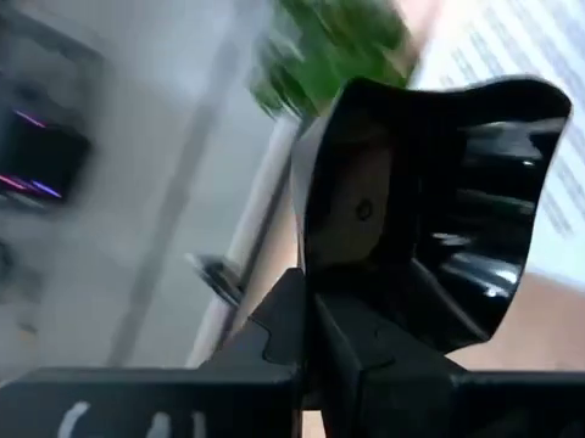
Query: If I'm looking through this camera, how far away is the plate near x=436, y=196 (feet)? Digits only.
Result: 0.5
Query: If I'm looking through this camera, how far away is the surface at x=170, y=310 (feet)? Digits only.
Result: 5.8
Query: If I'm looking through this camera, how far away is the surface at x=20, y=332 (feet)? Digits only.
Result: 8.3
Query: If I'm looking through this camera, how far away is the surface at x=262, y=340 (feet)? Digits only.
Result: 0.2
